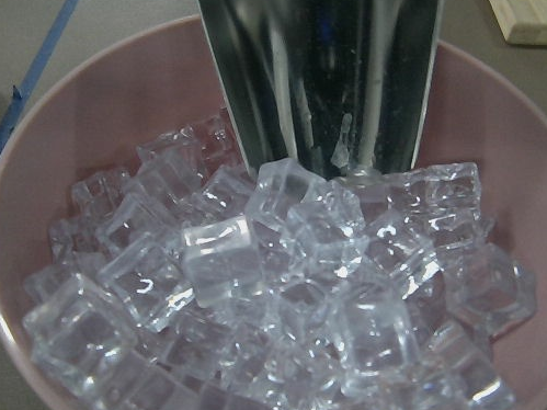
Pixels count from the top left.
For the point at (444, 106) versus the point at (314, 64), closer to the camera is the point at (314, 64).
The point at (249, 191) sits 0.22m from the camera.
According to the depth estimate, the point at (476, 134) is 0.22m from the camera.
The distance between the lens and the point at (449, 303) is 0.19m.
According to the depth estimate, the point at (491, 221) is 0.21m from the camera.
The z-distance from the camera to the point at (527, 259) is 0.19m.
